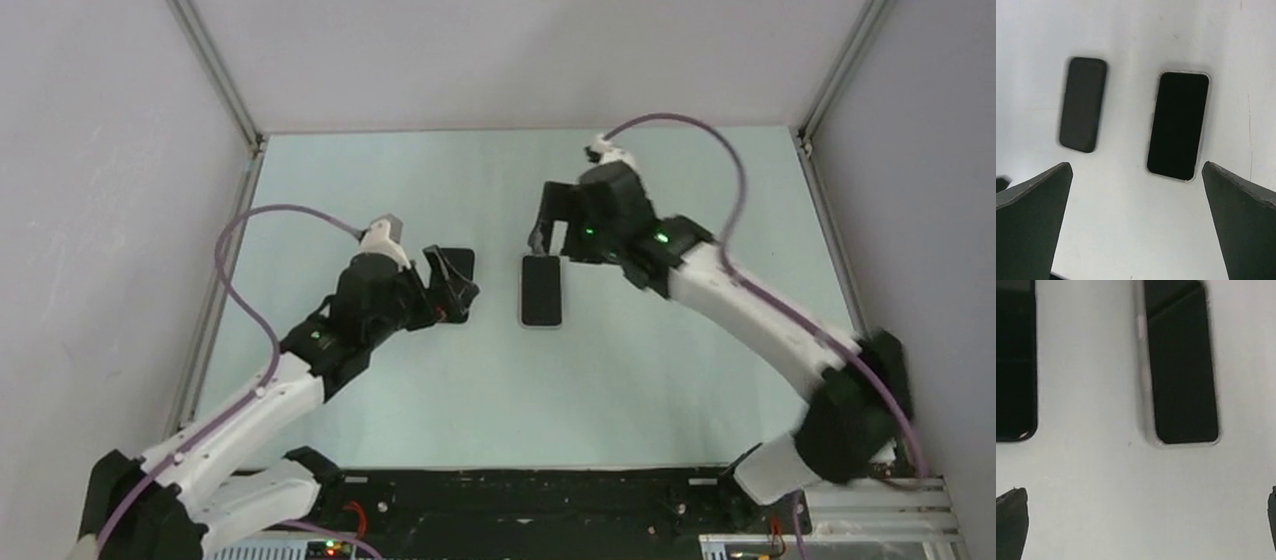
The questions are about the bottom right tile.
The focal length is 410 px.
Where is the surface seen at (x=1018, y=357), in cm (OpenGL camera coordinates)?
(-7.6, 4.0, -27.4)

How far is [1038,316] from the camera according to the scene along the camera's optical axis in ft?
0.95

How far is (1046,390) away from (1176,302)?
138 millimetres

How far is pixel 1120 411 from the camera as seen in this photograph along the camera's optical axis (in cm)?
31.8

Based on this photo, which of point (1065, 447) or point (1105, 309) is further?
point (1105, 309)

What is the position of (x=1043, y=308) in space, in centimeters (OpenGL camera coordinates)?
(-6.4, 7.7, -29.3)

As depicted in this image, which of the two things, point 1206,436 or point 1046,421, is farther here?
point 1206,436

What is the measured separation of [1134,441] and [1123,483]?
3.4 centimetres

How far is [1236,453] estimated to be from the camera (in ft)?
1.23

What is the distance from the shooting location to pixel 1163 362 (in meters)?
0.34

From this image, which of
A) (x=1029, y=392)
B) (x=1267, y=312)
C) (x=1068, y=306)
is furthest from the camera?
(x=1267, y=312)

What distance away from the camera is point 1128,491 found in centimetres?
31.3

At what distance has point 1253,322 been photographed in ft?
1.32

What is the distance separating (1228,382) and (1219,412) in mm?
32

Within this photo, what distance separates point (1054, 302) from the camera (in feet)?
0.98

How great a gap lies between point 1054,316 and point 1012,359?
48 mm

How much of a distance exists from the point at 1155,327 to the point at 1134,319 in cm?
1.9

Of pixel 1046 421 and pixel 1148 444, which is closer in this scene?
pixel 1046 421

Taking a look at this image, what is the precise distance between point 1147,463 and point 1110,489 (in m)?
0.04

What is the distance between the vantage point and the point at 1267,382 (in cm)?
40.6

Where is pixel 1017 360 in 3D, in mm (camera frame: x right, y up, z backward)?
(-77, 38, -274)

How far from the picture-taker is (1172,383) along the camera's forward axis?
338 millimetres

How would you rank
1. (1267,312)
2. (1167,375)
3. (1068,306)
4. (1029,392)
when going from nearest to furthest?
(1029,392), (1068,306), (1167,375), (1267,312)
